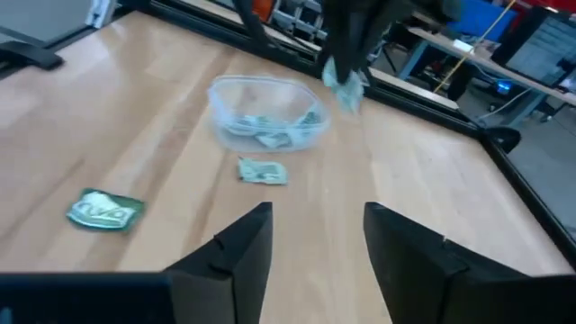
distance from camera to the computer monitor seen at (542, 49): 1896 mm
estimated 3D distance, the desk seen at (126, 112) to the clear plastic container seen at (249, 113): 145 mm
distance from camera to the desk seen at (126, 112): 313 mm
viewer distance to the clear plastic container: 390 mm
